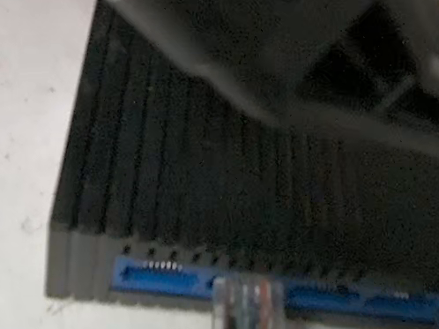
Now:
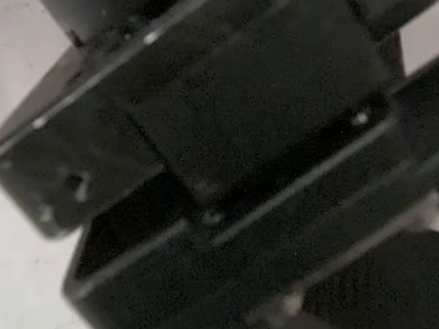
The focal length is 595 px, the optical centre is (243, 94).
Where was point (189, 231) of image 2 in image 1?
moved
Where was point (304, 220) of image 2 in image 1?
moved
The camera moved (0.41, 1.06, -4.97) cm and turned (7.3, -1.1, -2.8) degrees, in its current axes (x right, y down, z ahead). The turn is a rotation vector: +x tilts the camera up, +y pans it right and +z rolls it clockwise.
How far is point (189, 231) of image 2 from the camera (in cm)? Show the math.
Same point in image 1: it moved, so can't triangulate
Depth ≈ 7.0 cm
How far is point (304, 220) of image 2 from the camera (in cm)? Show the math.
Same point in image 1: it moved, so can't triangulate
Depth ≈ 7.0 cm
